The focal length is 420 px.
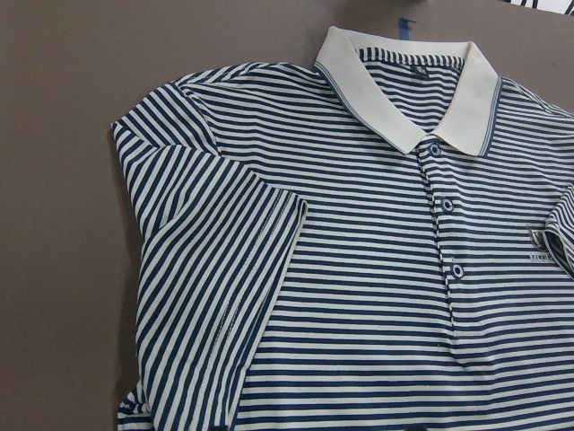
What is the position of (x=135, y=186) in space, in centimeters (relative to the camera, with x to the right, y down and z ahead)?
(-9.2, -1.9, 25.5)

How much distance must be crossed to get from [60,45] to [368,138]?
23.0cm

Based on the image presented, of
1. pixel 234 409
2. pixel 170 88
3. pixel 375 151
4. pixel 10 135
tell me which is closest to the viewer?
pixel 234 409

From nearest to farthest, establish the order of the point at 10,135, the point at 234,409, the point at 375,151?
the point at 234,409 → the point at 10,135 → the point at 375,151

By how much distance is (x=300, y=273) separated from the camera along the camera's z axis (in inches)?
10.71

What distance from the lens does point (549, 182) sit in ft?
1.222

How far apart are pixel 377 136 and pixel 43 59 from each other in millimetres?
244

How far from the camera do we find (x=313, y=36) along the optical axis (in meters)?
0.357

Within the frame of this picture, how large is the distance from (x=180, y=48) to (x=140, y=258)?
0.531 feet

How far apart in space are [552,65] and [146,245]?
17.72 inches

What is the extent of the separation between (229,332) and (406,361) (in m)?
0.118

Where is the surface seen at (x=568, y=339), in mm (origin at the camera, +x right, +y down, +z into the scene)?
(214, 93, 317)

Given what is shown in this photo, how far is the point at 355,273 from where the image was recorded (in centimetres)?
28.3

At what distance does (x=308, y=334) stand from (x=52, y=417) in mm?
144

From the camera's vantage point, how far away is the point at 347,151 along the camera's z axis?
1.053ft

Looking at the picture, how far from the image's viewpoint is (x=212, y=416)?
0.725 ft

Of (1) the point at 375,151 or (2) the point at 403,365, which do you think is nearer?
(2) the point at 403,365

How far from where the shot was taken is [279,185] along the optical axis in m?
0.291

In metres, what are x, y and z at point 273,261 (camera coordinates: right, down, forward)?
(-0.009, 0.028, 0.267)

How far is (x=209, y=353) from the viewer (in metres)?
0.234

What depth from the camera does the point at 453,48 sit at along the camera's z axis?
15.39 inches

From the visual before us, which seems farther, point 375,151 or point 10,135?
point 375,151

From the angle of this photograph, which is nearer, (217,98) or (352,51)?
(217,98)
